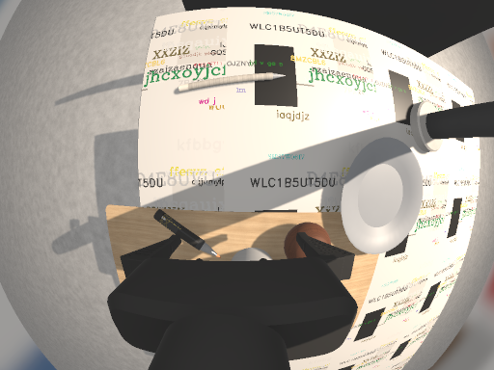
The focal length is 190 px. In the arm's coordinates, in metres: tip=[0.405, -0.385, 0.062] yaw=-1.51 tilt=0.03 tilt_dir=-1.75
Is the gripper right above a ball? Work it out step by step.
Ball: at (311, 230)
Going straight down, the gripper lands at: (239, 216)
Offset right in the picture ~ 0.078 m
Offset up in the picture ~ -0.008 m
Picture right, in the arm's axes = (cos(yaw), sin(yaw)) = (cos(-1.51), sin(-1.51)) = (0.061, -0.998)
Picture up, in the arm's axes = (-sin(yaw), cos(yaw)) = (0.998, 0.061)
Move = offset right * picture right + offset up * picture up = 0.078 * (0.061, -0.998) + (-0.008) * (0.998, 0.061) = (-0.003, -0.078) m
New position = tip + move = (0.405, -0.385) + (-0.003, -0.078) = (0.402, -0.463) m
Distance to move = sqrt((-0.003)**2 + (-0.078)**2) = 0.078 m
Lined up (within 0.02 m)? 0.078 >= 0.02, so no
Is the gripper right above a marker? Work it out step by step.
Marker: at (183, 232)
Going straight down, the gripper lands at: (239, 216)
Offset right in the picture ~ -0.068 m
Offset up in the picture ~ -0.015 m
Picture right, in the arm's axes = (cos(yaw), sin(yaw)) = (cos(-1.51), sin(-1.51)) = (0.061, -0.998)
Picture up, in the arm's axes = (-sin(yaw), cos(yaw)) = (0.998, 0.061)
Move = offset right * picture right + offset up * picture up = -0.068 * (0.061, -0.998) + (-0.015) * (0.998, 0.061) = (-0.019, 0.067) m
New position = tip + move = (0.405, -0.385) + (-0.019, 0.067) = (0.386, -0.318) m
Distance to move = sqrt((-0.019)**2 + 0.067**2) = 0.070 m
Lined up (within 0.02 m)? 0.070 >= 0.02, so no
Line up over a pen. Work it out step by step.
Pen: at (228, 81)
Going straight down, the gripper lands at: (239, 216)
Offset right in the picture ~ -0.008 m
Offset up in the picture ~ 0.168 m
Picture right, in the arm's axes = (cos(yaw), sin(yaw)) = (cos(-1.51), sin(-1.51)) = (0.061, -0.998)
Picture up, in the arm's axes = (-sin(yaw), cos(yaw)) = (0.998, 0.061)
Move = offset right * picture right + offset up * picture up = -0.008 * (0.061, -0.998) + 0.168 * (0.998, 0.061) = (0.167, 0.018) m
New position = tip + move = (0.405, -0.385) + (0.167, 0.018) = (0.572, -0.367) m
Distance to move = sqrt(0.167**2 + 0.018**2) = 0.168 m
Lined up already (within 0.02 m)? 0.168 >= 0.02, so no
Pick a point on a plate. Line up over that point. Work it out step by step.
Plate: at (381, 196)
Going straight down, the gripper lands at: (239, 216)
Offset right in the picture ~ 0.208 m
Offset up in the picture ~ 0.017 m
Picture right, in the arm's axes = (cos(yaw), sin(yaw)) = (cos(-1.51), sin(-1.51)) = (0.061, -0.998)
Picture up, in the arm's axes = (-sin(yaw), cos(yaw)) = (0.998, 0.061)
Move = offset right * picture right + offset up * picture up = 0.208 * (0.061, -0.998) + 0.017 * (0.998, 0.061) = (0.030, -0.207) m
New position = tip + move = (0.405, -0.385) + (0.030, -0.207) = (0.435, -0.592) m
Distance to move = sqrt(0.030**2 + (-0.207)**2) = 0.209 m
Lined up already (within 0.02 m)? 0.209 >= 0.02, so no
